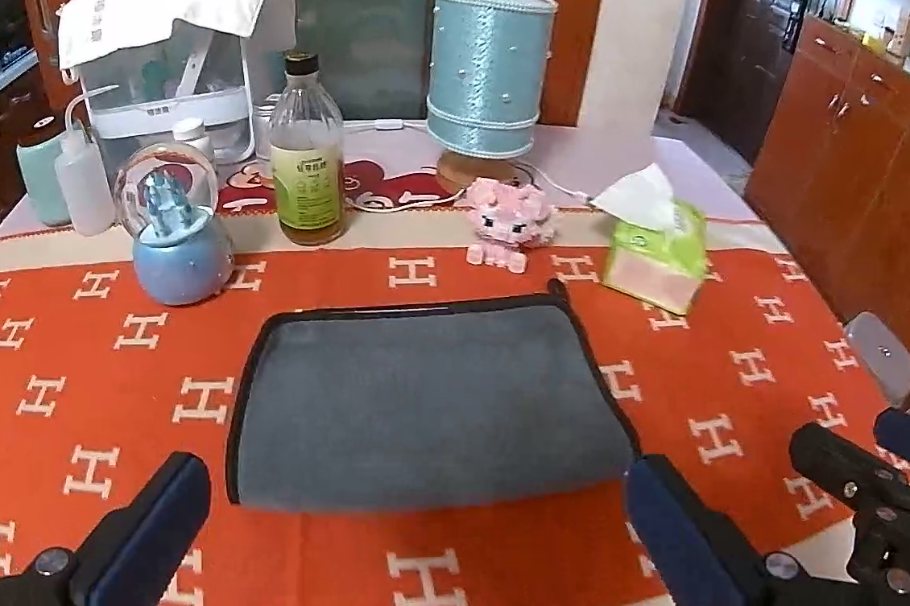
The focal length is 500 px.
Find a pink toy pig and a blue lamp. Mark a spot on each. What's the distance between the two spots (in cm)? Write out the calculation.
Pink toy pig: at (511, 216), depth ≈ 46.1 cm
Blue lamp: at (489, 30), depth ≈ 43.8 cm
Offset across the image ≈ 19.4 cm
Depth offset = 46.1 − 43.8 = 2.3 cm
Total distance = √(offset across the image² + depth offset²) = √(19.4² + 2.3²) = 19.5 cm
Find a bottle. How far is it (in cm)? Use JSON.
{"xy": [305, 129], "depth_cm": 42.2}
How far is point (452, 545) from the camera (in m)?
0.305
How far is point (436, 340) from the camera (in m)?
0.419
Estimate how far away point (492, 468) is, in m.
0.331
